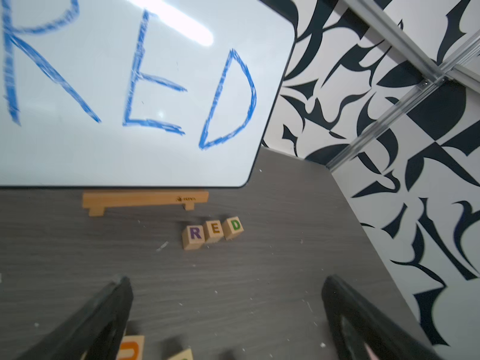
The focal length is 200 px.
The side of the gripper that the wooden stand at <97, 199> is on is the left.
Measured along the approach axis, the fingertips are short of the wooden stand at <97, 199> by 0.17 meters.
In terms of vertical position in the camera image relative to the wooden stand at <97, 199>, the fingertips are further down.
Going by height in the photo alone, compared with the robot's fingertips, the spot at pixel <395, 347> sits lower.
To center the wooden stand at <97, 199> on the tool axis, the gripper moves 0.17 meters left and 0.07 meters down.
